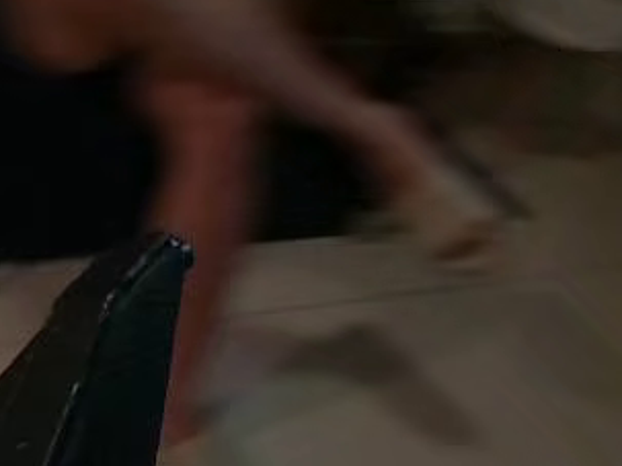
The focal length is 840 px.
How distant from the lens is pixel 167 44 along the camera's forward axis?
2.889ft

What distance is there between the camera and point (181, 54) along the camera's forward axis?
0.885 metres

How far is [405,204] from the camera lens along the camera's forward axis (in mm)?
988

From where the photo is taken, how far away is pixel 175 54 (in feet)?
2.912

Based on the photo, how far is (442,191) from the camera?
96.6cm

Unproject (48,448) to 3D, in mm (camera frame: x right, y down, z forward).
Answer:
(-22, 18, 73)

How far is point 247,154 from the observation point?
935 millimetres

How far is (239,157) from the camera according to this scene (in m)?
0.929

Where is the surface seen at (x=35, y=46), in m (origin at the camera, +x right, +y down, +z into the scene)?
(-0.323, -0.222, 0.991)

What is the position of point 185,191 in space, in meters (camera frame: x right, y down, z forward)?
(-0.138, -0.048, 0.941)

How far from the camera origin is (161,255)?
10.4 cm

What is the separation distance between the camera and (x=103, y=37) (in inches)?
36.11
